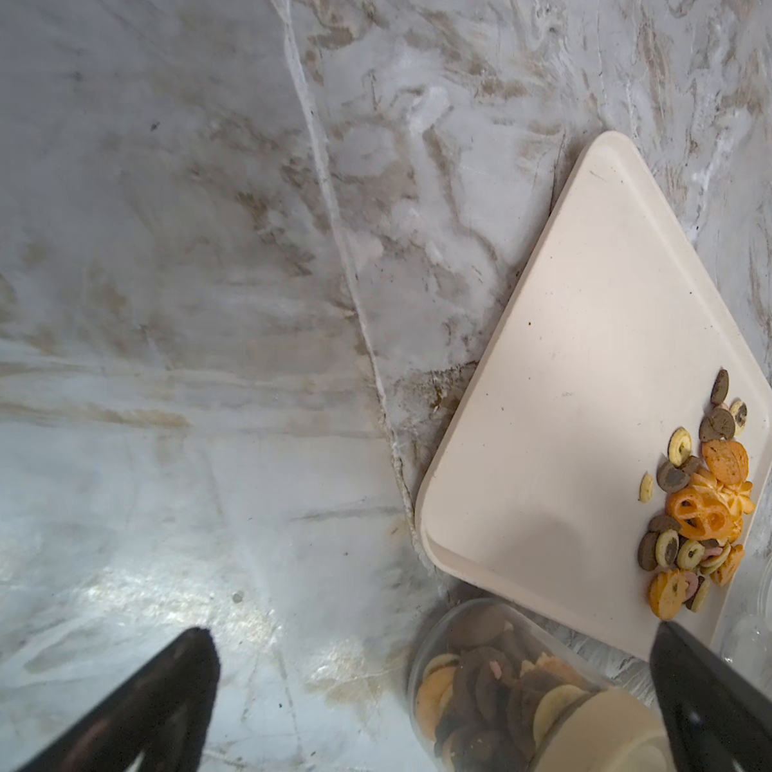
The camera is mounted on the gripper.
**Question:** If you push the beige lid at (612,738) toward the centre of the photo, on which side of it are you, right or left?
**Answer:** right

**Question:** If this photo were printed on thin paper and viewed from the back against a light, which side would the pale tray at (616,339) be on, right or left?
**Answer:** left

